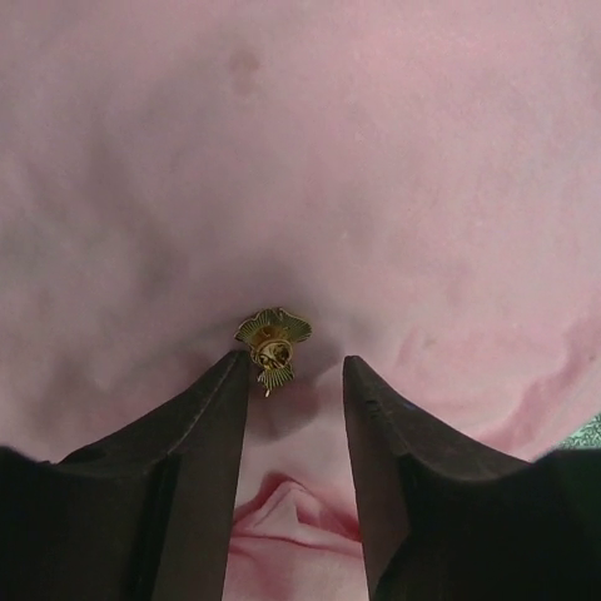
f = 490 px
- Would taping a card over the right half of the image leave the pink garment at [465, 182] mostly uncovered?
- No.
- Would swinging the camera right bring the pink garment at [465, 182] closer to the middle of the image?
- Yes.
